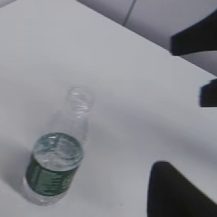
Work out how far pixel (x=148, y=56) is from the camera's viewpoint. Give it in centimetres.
75.2 centimetres
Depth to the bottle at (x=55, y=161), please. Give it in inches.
15.5 inches
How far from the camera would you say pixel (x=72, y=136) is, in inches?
15.0 inches
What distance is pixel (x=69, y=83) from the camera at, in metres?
0.613 metres
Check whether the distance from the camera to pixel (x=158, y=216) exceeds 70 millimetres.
Yes
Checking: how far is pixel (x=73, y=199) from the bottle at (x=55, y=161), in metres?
0.089 metres
